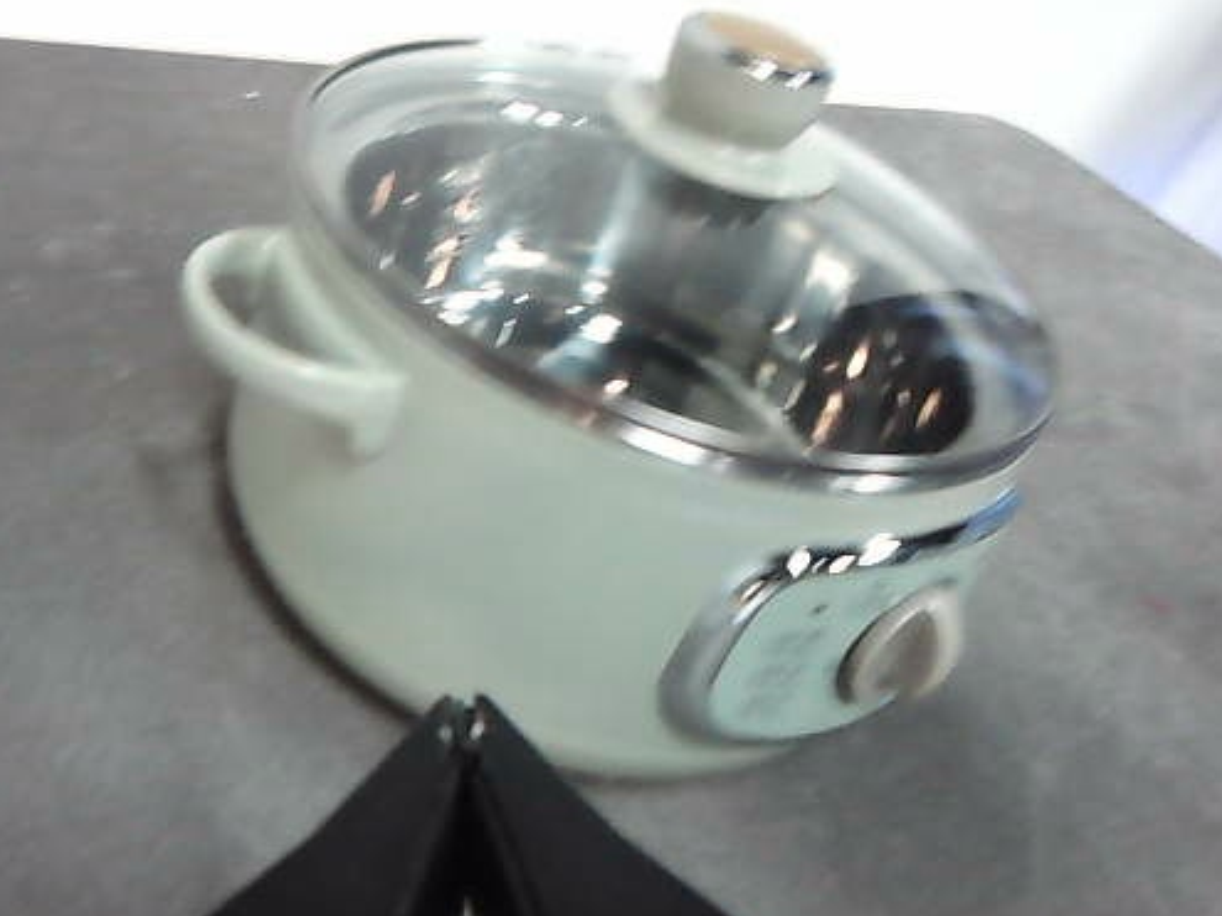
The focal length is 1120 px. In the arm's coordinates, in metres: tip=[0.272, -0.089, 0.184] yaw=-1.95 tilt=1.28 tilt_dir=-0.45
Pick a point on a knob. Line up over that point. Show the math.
Knob: at (907, 653)
Spot straight below the gripper: below the picture
Offset right in the picture: about 0.143 m
Offset up in the picture: about 0.126 m
Picture right, in the arm's axes = (cos(yaw), sin(yaw)) = (cos(-1.95), sin(-1.95)) = (-0.370, -0.929)
Picture up, in the arm's axes = (-sin(yaw), cos(yaw)) = (0.929, -0.370)
Move = offset right * picture right + offset up * picture up = 0.143 * (-0.370, -0.929) + 0.126 * (0.929, -0.370) = (0.064, -0.179) m
Target = tip + move = (0.272, -0.089) + (0.064, -0.179) = (0.336, -0.268) m
Distance to move = sqrt(0.064^2 + (-0.179)^2) = 0.190 m
Lined up already (within 0.02 m)? 0.190 >= 0.02, so no
